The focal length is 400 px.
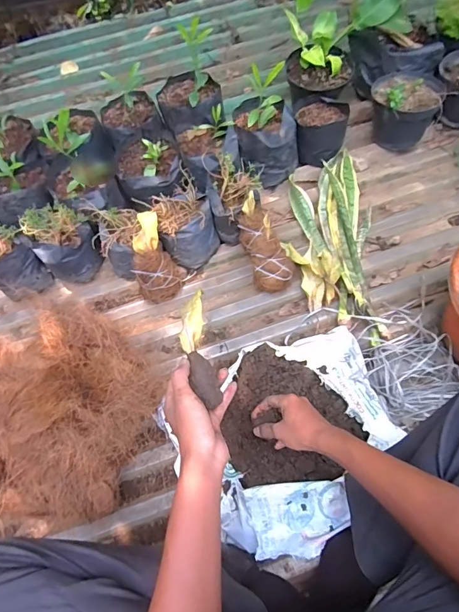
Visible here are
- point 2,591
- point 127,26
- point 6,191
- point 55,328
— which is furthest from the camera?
point 127,26

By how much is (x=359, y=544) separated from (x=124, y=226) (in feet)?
2.474

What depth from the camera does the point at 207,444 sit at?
0.440 meters

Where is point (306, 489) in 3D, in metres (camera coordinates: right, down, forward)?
(0.120, 0.285, 0.610)

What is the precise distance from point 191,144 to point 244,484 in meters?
0.782

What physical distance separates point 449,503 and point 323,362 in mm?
381

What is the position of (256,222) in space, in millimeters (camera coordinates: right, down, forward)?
(59, -179, 874)

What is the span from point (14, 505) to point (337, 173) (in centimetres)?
98.7

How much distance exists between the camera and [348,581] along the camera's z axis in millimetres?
592

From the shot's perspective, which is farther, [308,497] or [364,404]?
[364,404]

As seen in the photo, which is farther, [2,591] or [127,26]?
[127,26]

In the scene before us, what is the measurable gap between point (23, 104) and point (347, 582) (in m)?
1.467

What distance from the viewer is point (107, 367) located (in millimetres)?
752

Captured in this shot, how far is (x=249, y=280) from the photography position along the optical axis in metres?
0.912

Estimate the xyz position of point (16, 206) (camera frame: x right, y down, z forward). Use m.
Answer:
(-0.474, -0.221, 0.925)

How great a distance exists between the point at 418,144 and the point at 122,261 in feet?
2.764

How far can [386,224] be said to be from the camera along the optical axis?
0.978 metres

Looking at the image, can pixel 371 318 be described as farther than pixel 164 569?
Yes

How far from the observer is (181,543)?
387 mm

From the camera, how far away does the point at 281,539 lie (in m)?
0.610

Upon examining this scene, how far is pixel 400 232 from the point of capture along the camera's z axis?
96.3 cm

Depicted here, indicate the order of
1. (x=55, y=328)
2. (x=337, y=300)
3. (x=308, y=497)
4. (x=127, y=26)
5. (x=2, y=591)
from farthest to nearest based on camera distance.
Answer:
(x=127, y=26)
(x=337, y=300)
(x=55, y=328)
(x=308, y=497)
(x=2, y=591)

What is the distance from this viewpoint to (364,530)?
1.762 ft
